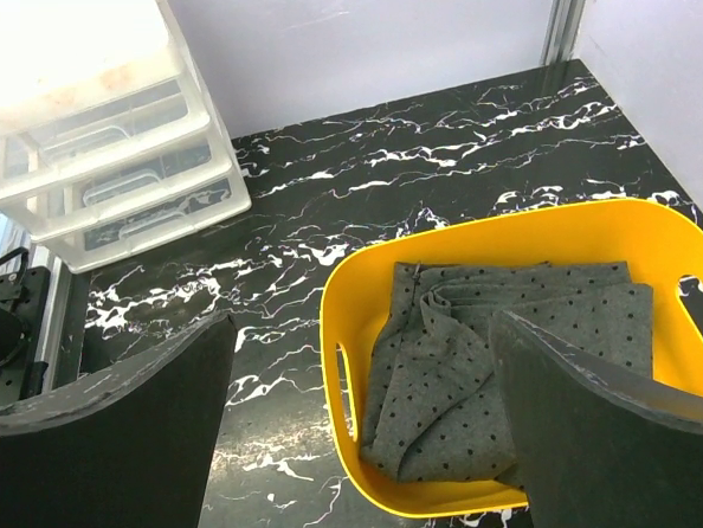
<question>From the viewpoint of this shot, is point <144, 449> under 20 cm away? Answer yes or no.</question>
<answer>Yes</answer>
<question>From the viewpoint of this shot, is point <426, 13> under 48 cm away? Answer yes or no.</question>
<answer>No</answer>
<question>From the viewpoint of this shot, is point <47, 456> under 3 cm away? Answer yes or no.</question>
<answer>No</answer>
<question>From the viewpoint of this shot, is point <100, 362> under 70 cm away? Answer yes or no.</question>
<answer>Yes</answer>
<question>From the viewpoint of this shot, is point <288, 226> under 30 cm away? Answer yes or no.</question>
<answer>No</answer>
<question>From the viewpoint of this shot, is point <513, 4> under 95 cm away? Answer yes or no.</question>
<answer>Yes</answer>
